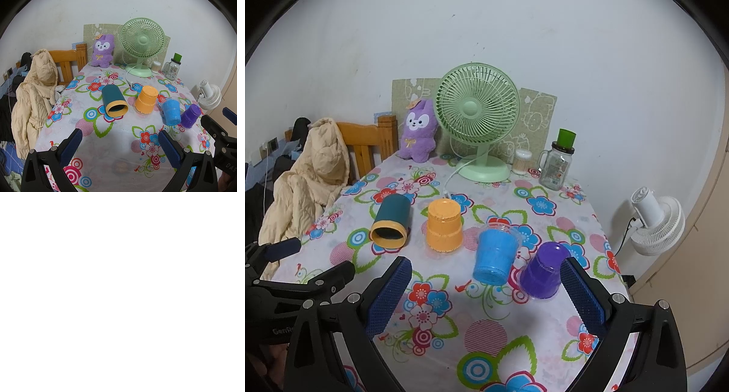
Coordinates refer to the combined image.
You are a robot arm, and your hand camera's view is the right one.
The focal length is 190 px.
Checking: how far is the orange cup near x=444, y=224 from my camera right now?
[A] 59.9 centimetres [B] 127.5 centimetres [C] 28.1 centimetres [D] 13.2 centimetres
C

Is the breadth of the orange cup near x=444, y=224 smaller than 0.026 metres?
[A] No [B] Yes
A

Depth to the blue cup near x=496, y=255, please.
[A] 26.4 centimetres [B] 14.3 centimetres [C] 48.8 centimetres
A

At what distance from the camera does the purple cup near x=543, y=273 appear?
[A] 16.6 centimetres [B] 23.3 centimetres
B

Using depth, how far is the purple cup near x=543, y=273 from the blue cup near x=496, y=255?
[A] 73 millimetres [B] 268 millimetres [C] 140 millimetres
A

